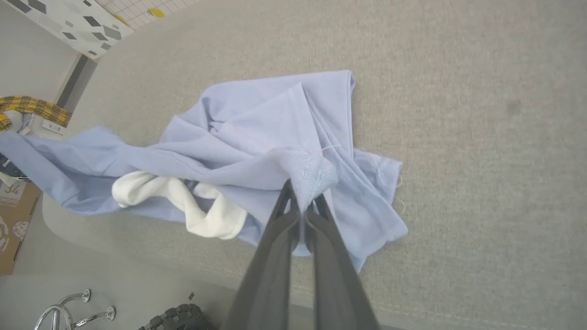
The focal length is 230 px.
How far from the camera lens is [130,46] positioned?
50.0 centimetres

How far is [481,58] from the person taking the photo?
0.623 ft

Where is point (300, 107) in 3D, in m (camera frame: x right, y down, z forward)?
(0.006, -0.055, 0.216)

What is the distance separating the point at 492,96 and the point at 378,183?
11.8 centimetres

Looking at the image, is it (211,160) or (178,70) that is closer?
(211,160)

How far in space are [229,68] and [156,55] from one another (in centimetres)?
22.1

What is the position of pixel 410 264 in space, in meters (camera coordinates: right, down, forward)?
(0.085, 0.073, 0.163)

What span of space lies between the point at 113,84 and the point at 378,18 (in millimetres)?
515

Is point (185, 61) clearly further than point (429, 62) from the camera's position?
Yes

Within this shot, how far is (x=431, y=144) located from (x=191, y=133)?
0.24 metres

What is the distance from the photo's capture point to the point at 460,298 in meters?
0.15

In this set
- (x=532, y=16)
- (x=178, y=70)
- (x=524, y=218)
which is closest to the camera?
(x=524, y=218)

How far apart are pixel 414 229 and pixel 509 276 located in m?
0.06

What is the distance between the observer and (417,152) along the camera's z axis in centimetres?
18.5

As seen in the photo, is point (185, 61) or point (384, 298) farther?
point (185, 61)

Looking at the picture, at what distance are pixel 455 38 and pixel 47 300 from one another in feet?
6.44

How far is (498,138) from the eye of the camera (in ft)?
0.56

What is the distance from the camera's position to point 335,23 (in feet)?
0.86

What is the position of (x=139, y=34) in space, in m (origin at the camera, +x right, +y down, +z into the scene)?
(-0.358, -0.302, 0.509)

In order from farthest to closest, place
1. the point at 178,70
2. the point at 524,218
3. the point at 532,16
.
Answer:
the point at 178,70 → the point at 532,16 → the point at 524,218

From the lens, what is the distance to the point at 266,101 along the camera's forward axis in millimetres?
244

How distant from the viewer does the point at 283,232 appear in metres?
0.08

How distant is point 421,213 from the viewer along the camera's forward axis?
16.9 centimetres
